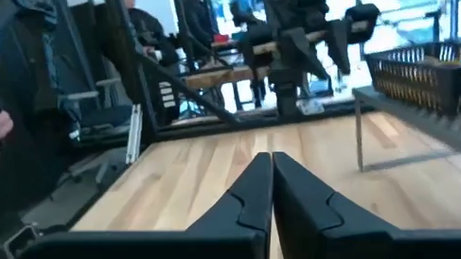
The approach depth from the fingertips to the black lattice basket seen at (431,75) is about 19.3cm.
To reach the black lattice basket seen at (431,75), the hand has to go right.
